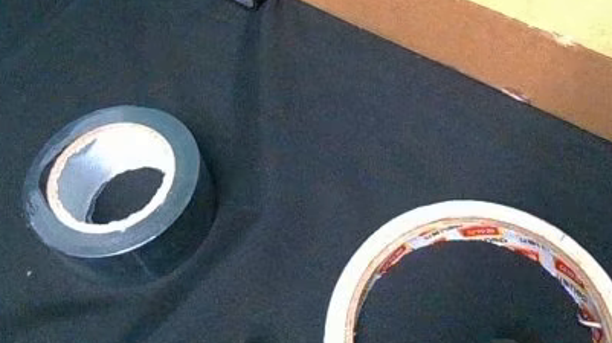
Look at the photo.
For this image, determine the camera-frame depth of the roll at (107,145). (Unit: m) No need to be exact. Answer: 0.21
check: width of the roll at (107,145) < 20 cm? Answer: Yes
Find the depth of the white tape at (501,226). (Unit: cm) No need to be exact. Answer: 20
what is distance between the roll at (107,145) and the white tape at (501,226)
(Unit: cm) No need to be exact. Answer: 14
